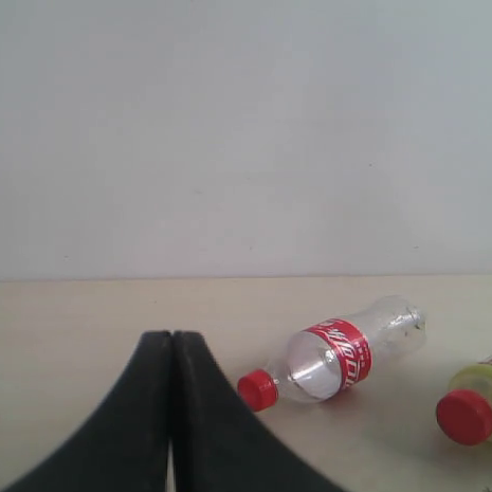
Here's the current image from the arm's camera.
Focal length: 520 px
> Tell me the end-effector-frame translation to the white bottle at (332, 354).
13.9 centimeters right, then 19.0 centimeters down, then 28.9 centimeters forward
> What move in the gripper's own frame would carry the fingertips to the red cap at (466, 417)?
23.2 centimeters right, then 21.3 centimeters down, then 23.8 centimeters forward
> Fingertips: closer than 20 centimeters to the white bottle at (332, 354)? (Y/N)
N
